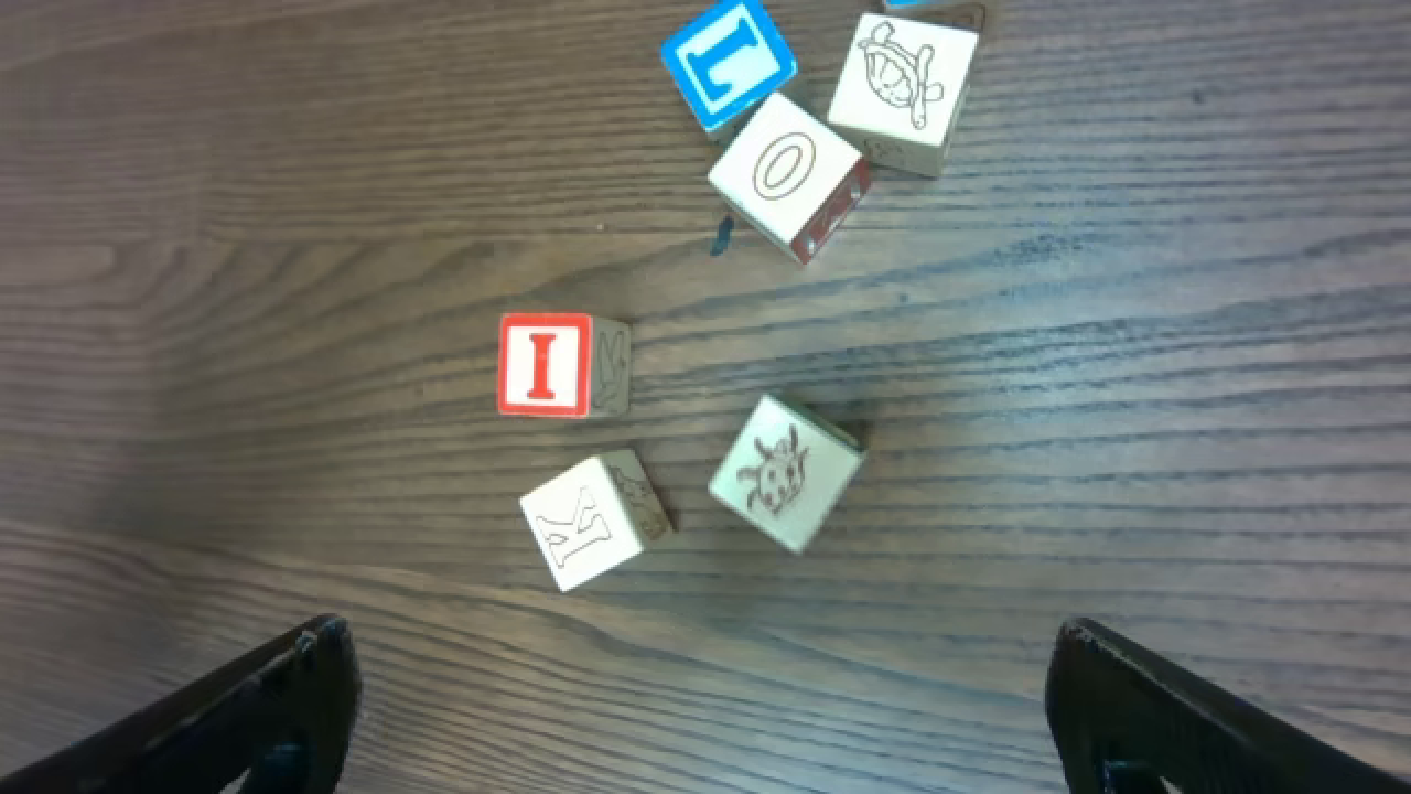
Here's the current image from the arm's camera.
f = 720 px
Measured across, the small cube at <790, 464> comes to 30 mm.
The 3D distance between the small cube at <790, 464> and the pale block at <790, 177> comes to 75 mm.
